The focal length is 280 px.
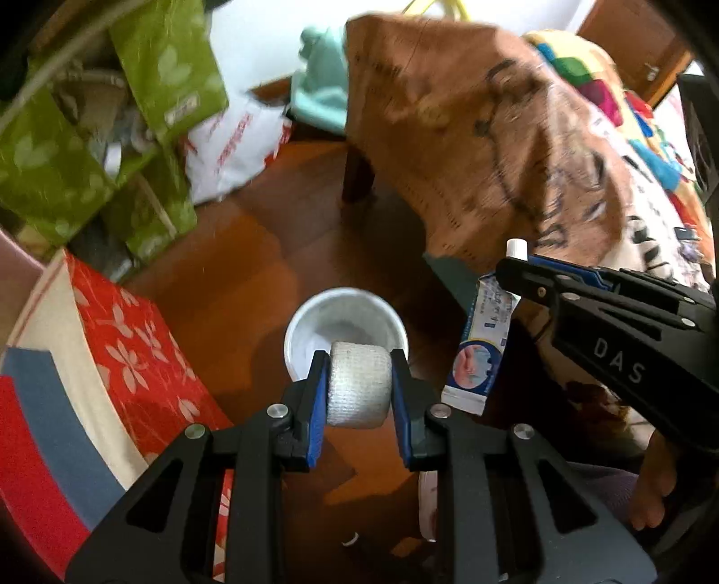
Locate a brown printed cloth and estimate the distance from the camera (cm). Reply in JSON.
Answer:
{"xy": [485, 135], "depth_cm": 24.4}

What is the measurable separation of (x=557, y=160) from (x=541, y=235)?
8.7 cm

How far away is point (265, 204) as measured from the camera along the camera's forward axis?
66.1 centimetres

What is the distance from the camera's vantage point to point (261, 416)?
7.5 cm

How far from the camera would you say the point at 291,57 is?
0.69 m

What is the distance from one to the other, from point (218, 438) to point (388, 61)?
416 millimetres

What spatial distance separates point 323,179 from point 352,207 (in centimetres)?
12.3

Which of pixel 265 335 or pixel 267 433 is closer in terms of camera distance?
pixel 267 433

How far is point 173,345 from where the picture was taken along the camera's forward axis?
485mm

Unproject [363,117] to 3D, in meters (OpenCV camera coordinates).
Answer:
(0.006, -0.270, 0.374)

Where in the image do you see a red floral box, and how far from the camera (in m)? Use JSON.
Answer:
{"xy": [126, 351], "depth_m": 0.287}

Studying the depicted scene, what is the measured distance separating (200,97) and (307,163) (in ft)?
1.47

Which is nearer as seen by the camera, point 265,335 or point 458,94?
point 458,94

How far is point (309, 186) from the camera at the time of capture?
0.69 metres

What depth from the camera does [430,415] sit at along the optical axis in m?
0.07

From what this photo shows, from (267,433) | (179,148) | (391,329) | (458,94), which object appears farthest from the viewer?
(179,148)

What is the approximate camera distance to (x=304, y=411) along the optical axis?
0.08 meters

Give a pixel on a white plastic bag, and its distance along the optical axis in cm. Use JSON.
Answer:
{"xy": [238, 144], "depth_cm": 56.5}

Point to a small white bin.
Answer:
[310, 324]

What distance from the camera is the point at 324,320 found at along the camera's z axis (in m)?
0.53

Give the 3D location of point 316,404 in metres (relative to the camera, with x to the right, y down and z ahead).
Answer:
(-0.014, 0.038, 0.085)
